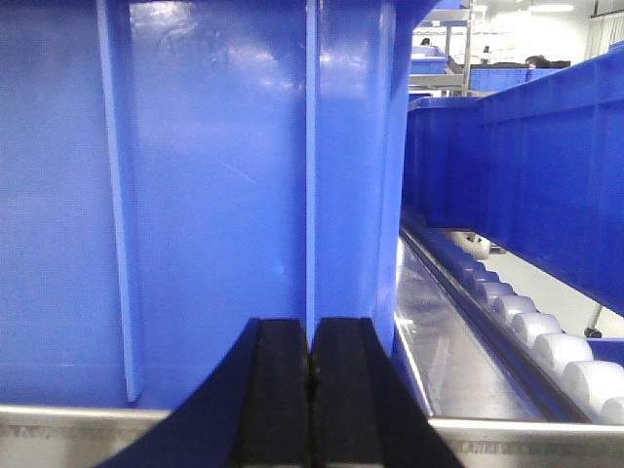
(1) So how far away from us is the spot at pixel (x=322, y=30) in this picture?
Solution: approx. 16.7cm
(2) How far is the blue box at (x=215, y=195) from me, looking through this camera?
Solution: approx. 18.9cm
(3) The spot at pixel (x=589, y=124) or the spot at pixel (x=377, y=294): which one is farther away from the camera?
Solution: the spot at pixel (x=589, y=124)
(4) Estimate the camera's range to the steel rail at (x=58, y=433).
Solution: approx. 19.9cm
